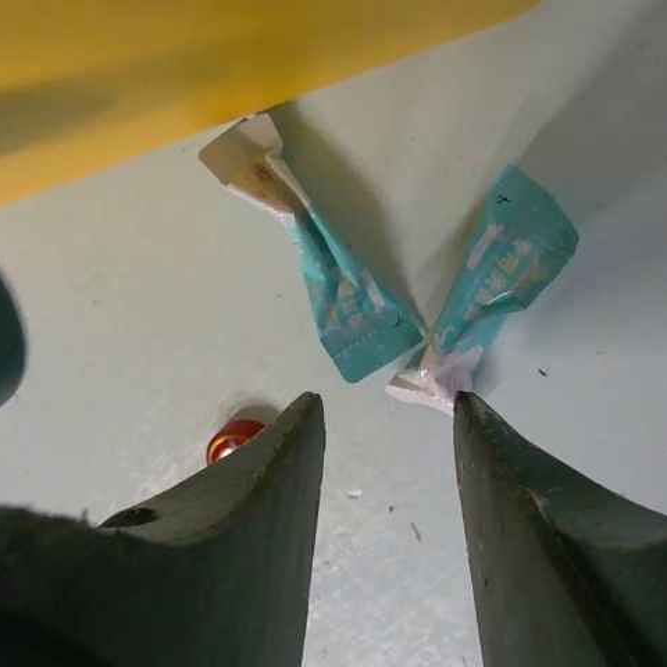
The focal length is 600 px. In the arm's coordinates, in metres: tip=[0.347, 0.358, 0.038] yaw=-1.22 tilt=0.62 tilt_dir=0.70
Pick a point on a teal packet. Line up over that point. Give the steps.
Teal packet: pixel (366, 325)
Spot straight below the gripper: (402, 380)
Error right in the image ≈ -0.010 m
Error up in the image ≈ 0.016 m
Image right, in the arm's axes = (cos(yaw), sin(yaw)) = (cos(-1.22), sin(-1.22)) = (0.344, -0.939)
Image up, in the arm's axes = (-sin(yaw), cos(yaw)) = (0.939, 0.344)
Move = error right × image right + error up × image up = -0.010 × (0.344, -0.939) + 0.016 × (0.939, 0.344) = (0.012, 0.015) m
Goal = tip + move = (0.347, 0.358) + (0.012, 0.015) = (0.359, 0.373) m
Distance to move = √(0.012² + 0.015²) = 0.019 m
Lined up before moving (within 0.02 m)? 0.019 < 0.02, so yes
